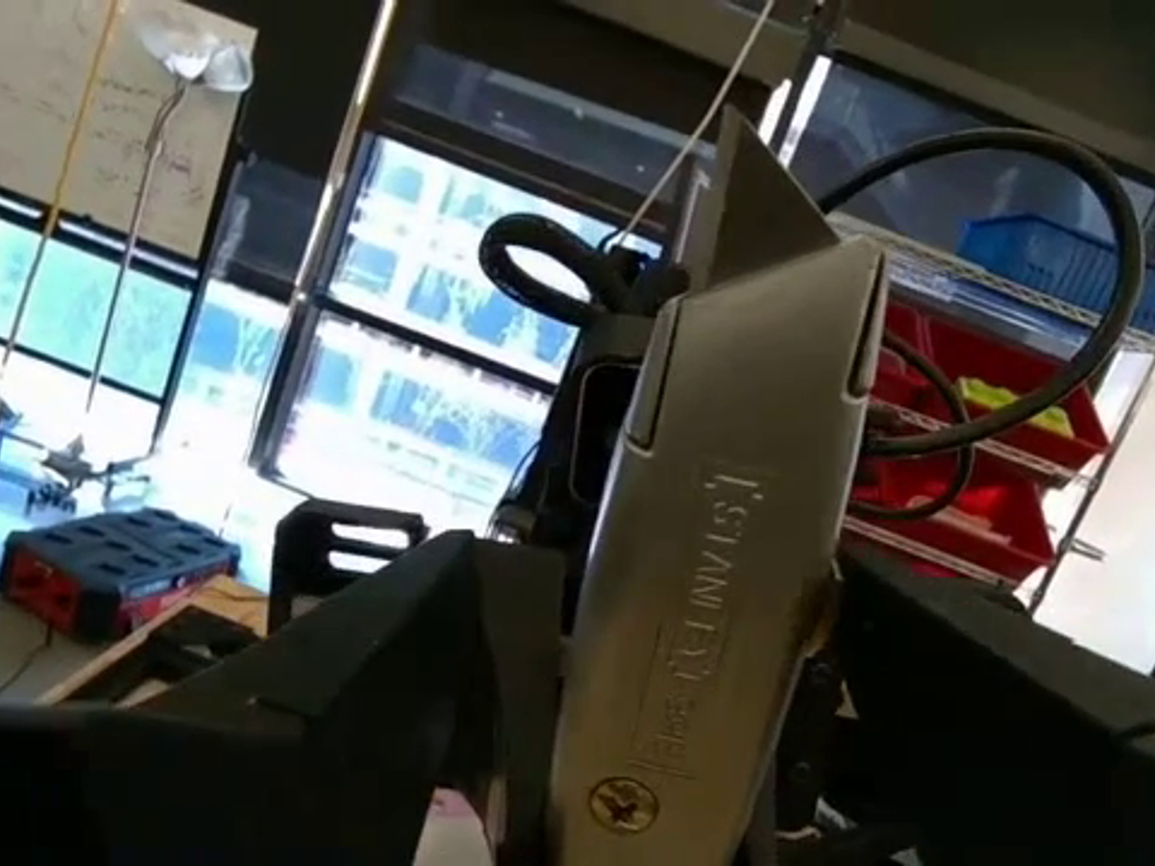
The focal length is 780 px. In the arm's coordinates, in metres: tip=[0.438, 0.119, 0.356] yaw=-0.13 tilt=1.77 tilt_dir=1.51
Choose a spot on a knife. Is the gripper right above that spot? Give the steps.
Knife: pixel (725, 482)
Going straight down, the gripper lands at: (606, 689)
Error right in the picture ≈ 0.004 m
Error up in the picture ≈ -0.006 m (as if seen from straight overhead; perspective puts the point's pixel above the landing spot)
Picture right, in the arm's axes = (cos(yaw), sin(yaw)) = (cos(-0.13), sin(-0.13)) = (0.992, -0.130)
Picture up, in the arm's axes = (-sin(yaw), cos(yaw)) = (0.130, 0.992)
Move = error right × picture right + error up × picture up = 0.004 × (0.992, -0.130) + (-0.006) × (0.130, 0.992) = (0.003, -0.006) m
Target = tip + move = (0.438, 0.119) + (0.003, -0.006) = (0.441, 0.113) m
Distance to move = √(0.003² + (-0.006)²) = 0.007 m
Lined up (within 0.02 m)? 0.007 < 0.02, so yes
